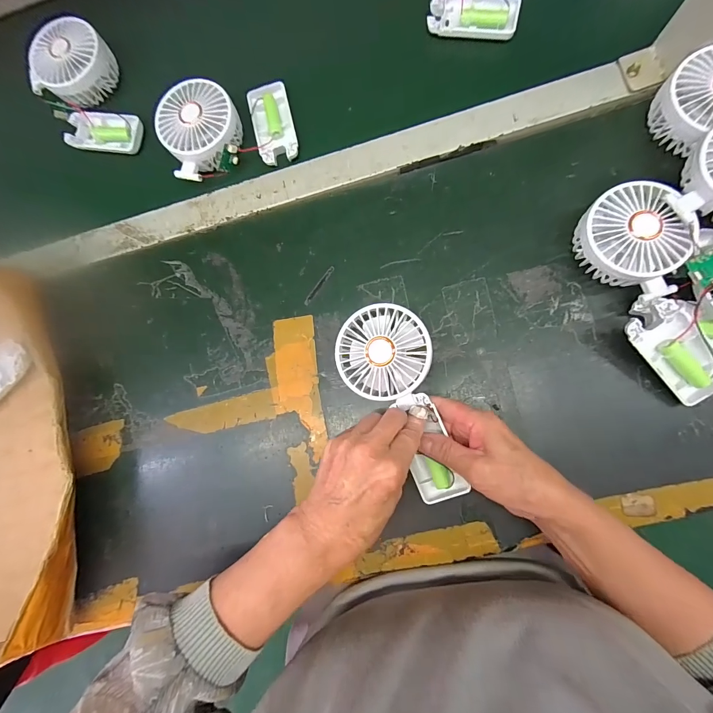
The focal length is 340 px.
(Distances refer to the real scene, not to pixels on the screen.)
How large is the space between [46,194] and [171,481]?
99.4cm

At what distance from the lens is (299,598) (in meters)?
0.24

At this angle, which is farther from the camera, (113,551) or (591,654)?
(113,551)

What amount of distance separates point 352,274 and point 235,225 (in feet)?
0.49

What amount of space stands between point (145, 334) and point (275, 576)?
0.966 ft

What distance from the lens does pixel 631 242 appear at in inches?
11.65

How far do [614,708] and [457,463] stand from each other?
0.486 ft

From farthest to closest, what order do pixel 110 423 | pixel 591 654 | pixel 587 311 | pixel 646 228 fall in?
pixel 110 423 → pixel 587 311 → pixel 646 228 → pixel 591 654

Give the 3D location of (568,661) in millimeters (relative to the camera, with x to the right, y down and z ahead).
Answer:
(127, 183, 202)

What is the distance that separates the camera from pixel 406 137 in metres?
0.36

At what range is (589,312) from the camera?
0.33 metres

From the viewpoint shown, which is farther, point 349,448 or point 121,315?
point 121,315

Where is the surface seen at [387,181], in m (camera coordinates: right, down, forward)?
(0.035, -0.193, 0.374)

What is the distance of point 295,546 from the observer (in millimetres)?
241

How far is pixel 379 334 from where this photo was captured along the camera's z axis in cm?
30.7

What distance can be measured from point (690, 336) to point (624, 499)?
15.5cm

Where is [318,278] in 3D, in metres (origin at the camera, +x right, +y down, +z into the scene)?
(-0.042, -0.086, 0.372)

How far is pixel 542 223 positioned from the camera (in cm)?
35.1

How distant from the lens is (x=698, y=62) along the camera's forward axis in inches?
11.98

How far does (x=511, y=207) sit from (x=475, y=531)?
328mm

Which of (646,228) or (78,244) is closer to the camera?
(646,228)

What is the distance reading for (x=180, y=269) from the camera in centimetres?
39.0

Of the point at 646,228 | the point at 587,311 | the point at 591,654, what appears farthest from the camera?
the point at 587,311
